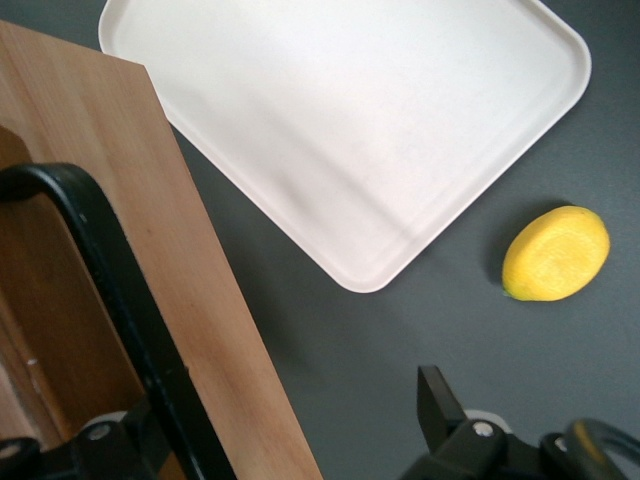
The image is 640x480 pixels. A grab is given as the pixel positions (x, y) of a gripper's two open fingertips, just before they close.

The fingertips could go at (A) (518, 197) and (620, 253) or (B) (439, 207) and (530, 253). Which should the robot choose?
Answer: A

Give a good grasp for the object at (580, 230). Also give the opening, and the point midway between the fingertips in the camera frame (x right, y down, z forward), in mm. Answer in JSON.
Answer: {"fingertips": [[511, 210], [601, 271]], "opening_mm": 85, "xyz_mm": [186, 0, 309]}

